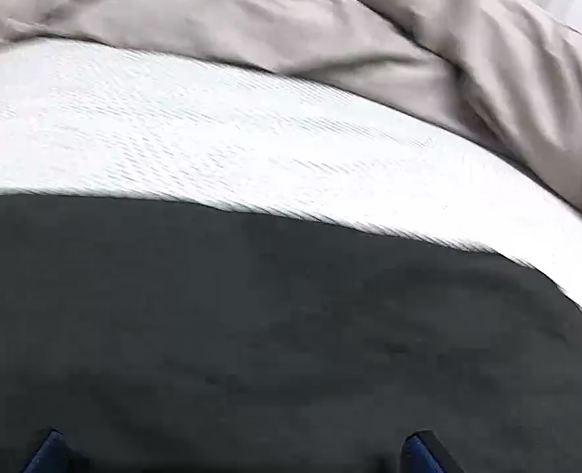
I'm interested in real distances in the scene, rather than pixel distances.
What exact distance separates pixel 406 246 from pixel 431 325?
52 mm

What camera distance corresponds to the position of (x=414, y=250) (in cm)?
21.6

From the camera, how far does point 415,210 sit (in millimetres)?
280

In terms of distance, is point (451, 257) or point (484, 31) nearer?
point (451, 257)

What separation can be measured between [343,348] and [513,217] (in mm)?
259

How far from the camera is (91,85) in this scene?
332 millimetres

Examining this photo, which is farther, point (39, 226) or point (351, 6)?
point (351, 6)

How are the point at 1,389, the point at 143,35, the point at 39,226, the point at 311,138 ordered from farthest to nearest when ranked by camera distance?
the point at 143,35, the point at 311,138, the point at 39,226, the point at 1,389

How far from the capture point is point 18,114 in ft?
0.904

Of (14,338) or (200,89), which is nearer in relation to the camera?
(14,338)

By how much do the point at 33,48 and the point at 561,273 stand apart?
0.619 meters

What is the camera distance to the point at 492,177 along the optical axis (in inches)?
14.80

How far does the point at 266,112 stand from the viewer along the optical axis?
344 millimetres

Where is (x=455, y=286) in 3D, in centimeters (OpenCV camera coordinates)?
(8.6, 2.2, 20.1)

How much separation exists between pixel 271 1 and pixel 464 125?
0.856 ft

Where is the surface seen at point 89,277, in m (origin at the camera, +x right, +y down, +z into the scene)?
(-0.087, 0.016, 0.161)

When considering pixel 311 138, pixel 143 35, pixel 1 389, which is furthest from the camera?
pixel 143 35

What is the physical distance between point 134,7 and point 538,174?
514mm

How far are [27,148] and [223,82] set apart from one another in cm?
20.2

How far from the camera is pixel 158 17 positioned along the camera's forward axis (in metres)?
0.427

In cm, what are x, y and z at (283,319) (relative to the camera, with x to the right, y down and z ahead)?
(-0.3, 3.4, 16.5)

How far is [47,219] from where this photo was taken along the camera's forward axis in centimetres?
18.6

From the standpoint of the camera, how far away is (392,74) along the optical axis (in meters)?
0.434
